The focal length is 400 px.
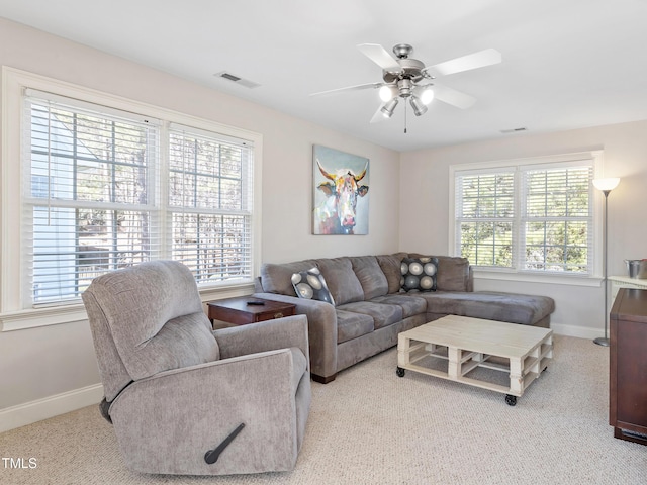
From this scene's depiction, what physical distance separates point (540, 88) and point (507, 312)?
84.3 inches

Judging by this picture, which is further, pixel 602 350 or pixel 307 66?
pixel 602 350

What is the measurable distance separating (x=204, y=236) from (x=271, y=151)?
44.6 inches

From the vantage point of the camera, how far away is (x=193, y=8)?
221cm

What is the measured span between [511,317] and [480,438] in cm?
207

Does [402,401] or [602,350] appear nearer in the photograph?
[402,401]

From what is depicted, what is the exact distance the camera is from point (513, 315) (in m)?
4.08

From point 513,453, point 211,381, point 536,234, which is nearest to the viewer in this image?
point 211,381

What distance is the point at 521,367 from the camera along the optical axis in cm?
271

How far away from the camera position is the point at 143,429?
178 cm

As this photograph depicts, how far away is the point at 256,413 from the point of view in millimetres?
1815

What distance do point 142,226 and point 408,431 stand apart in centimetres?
234

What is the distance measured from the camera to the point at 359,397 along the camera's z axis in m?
2.87

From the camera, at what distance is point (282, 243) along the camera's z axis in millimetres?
4156

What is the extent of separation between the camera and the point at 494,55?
2045 mm

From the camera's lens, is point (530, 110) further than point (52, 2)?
Yes

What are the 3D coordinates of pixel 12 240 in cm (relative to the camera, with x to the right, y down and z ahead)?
(-185, -1, 239)

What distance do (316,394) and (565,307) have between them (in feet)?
11.1

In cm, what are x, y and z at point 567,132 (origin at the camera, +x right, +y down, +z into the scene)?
(283, -127, 467)

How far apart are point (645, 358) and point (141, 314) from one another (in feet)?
8.55

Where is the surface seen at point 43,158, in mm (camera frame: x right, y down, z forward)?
(-1749, -528, 2518)

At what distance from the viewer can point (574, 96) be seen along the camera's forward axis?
3518 mm

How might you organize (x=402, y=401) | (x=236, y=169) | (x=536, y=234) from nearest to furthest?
(x=402, y=401) < (x=236, y=169) < (x=536, y=234)
